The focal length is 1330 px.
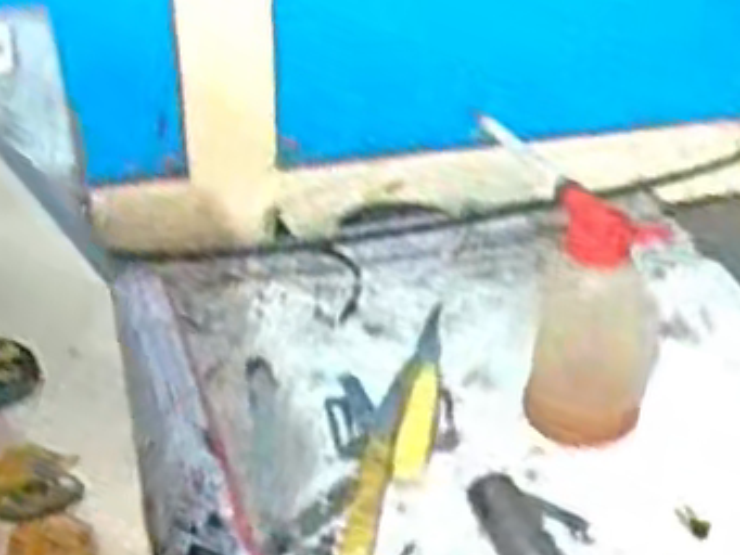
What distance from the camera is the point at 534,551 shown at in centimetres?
59.9

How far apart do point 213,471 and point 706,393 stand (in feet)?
0.926

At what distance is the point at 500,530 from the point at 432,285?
0.231 metres

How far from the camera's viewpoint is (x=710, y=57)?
3.539 feet

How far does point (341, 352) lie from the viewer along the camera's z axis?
753 millimetres

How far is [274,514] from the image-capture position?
2.074 feet

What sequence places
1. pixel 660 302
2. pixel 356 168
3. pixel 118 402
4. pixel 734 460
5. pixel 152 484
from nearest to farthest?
pixel 118 402 < pixel 152 484 < pixel 734 460 < pixel 660 302 < pixel 356 168

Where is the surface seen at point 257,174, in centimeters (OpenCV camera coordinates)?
(-8.0, -7.3, 94.6)

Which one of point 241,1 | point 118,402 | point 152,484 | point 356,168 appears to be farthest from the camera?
point 356,168

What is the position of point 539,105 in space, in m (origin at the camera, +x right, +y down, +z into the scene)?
(0.130, -0.133, 1.051)

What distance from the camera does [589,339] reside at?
657 mm

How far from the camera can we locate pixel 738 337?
2.547 ft

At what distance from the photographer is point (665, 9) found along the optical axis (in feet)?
3.474

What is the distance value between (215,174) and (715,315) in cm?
35.4

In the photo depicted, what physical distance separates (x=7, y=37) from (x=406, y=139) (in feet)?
1.486

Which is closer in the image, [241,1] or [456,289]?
[456,289]

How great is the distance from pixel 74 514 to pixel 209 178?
0.499 meters

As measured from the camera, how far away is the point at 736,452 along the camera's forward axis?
687 millimetres

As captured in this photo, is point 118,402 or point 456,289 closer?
point 118,402

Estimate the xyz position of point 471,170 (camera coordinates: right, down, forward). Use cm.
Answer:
(7.7, -8.0, 101.9)

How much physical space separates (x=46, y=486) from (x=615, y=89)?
0.726 metres

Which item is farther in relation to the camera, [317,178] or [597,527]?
[317,178]

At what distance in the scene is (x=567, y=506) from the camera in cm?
64.4
